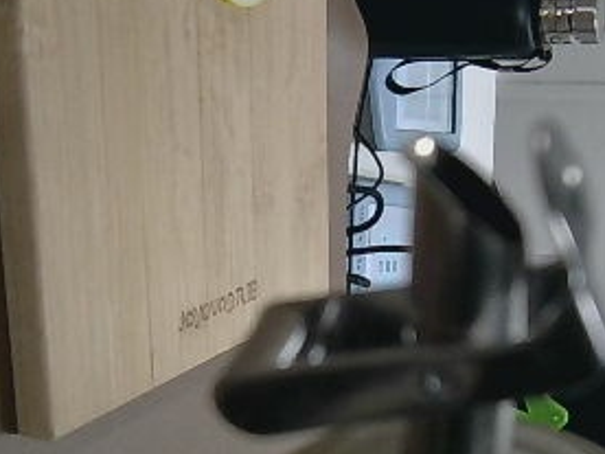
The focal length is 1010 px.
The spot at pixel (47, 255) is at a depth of 0.361 meters.
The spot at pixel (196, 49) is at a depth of 0.436 meters.
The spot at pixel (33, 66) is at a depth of 0.349 meters.
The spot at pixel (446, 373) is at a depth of 0.156 meters.
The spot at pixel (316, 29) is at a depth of 0.537 meters.
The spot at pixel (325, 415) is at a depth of 0.164 meters.
